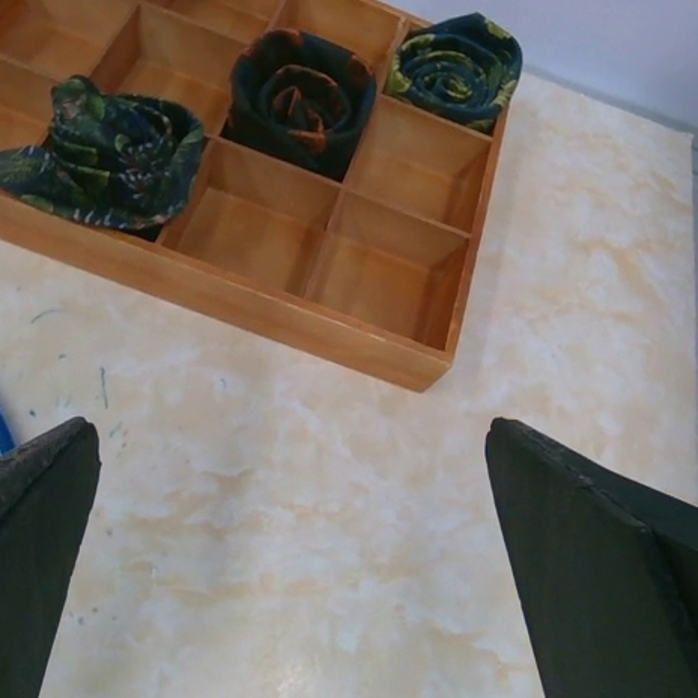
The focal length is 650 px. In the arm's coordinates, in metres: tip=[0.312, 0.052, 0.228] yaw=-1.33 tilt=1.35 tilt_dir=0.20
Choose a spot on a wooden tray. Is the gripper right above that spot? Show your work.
Wooden tray: at (268, 257)
Going straight down, the gripper lands at: (217, 569)
Offset right in the picture ~ 0.019 m
Offset up in the picture ~ 0.187 m
Picture right, in the arm's axes = (cos(yaw), sin(yaw)) = (cos(-1.33), sin(-1.33)) = (0.238, -0.971)
Picture up, in the arm's axes = (-sin(yaw), cos(yaw)) = (0.971, 0.238)
Move = offset right * picture right + offset up * picture up = 0.019 * (0.238, -0.971) + 0.187 * (0.971, 0.238) = (0.186, 0.026) m
New position = tip + move = (0.312, 0.052) + (0.186, 0.026) = (0.498, 0.078) m
Distance to move = sqrt(0.186**2 + 0.026**2) = 0.188 m
Lined up (within 0.02 m)? 0.188 >= 0.02, so no
